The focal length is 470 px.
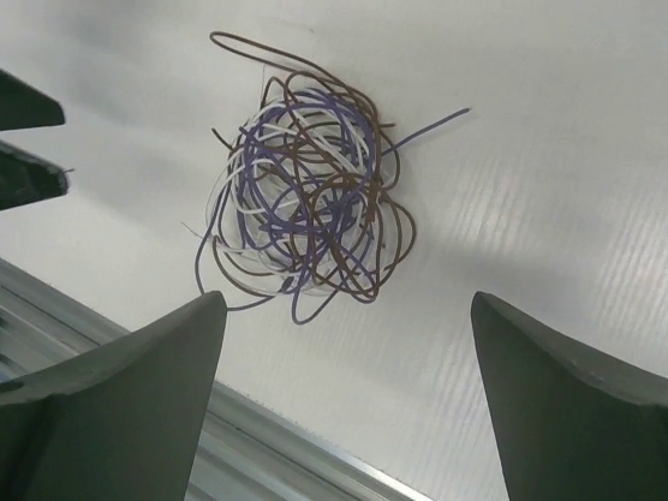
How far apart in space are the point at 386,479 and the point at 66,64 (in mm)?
370

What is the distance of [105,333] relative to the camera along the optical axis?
35.5 cm

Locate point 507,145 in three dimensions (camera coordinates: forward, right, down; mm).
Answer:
(229, 86, -52)

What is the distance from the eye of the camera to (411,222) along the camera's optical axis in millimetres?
250

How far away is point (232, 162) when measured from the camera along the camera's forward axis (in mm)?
298

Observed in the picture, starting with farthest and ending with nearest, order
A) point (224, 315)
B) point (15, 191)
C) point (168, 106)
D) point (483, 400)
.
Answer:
point (168, 106) → point (483, 400) → point (15, 191) → point (224, 315)

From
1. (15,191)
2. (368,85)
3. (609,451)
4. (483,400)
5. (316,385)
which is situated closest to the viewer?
(609,451)

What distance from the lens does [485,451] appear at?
0.238 metres

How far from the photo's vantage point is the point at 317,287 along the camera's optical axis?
27.6 cm

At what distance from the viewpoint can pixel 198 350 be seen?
0.126 m

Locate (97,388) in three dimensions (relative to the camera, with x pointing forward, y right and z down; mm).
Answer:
(78, -39, 23)

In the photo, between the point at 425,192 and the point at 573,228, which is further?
the point at 425,192

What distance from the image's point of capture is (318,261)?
271 mm

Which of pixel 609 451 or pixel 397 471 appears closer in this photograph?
pixel 609 451

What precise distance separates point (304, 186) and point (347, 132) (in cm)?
4.1

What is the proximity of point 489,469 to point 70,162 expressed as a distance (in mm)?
358

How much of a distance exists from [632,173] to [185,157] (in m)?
0.258

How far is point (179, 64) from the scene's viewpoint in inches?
12.36

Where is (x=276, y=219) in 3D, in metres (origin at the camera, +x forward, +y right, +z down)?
(0.278, -0.033, -0.018)

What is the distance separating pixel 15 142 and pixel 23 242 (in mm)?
82

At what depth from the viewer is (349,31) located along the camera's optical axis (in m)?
0.263

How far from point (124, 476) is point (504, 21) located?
243 millimetres
